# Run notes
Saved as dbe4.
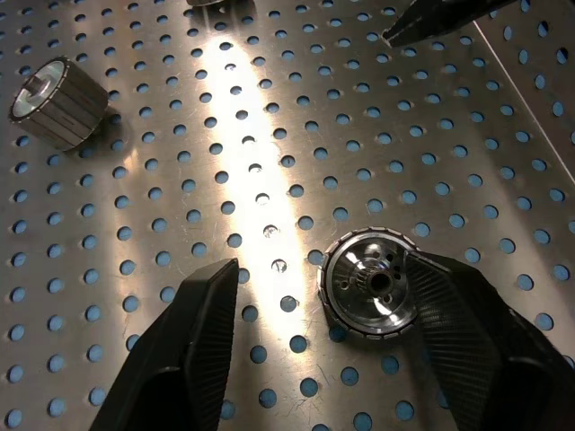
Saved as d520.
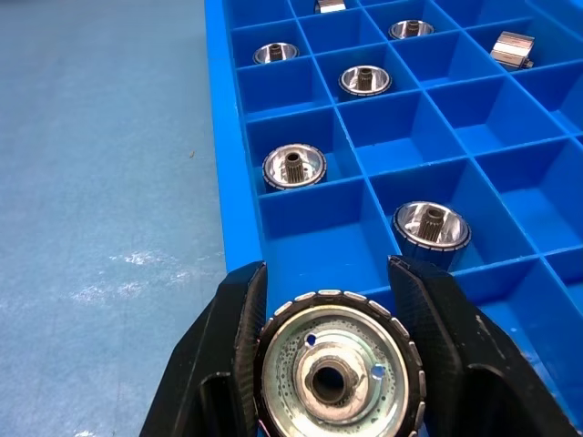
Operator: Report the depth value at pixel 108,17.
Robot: I'd say 38 centimeters.
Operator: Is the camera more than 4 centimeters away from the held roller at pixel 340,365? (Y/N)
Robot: Y
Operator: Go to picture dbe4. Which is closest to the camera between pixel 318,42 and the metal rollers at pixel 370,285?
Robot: The closer one is the metal rollers at pixel 370,285.
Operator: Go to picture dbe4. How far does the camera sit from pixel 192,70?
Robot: Roughly 19 centimeters from the viewpoint.
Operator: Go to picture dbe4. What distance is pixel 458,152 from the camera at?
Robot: 16 centimeters, roughly.
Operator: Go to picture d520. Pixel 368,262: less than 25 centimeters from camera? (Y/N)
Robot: Y
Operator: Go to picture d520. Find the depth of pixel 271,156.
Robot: Maybe 20 centimeters.
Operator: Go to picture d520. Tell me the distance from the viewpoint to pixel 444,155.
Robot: Somewhere near 19 centimeters.
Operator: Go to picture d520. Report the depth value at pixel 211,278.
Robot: 19 centimeters.
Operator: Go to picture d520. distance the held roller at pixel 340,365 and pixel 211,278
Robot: My estimate is 13 centimeters.
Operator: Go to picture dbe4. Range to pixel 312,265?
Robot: 14 centimeters from the camera.
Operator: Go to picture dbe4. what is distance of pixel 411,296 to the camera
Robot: Roughly 11 centimeters.
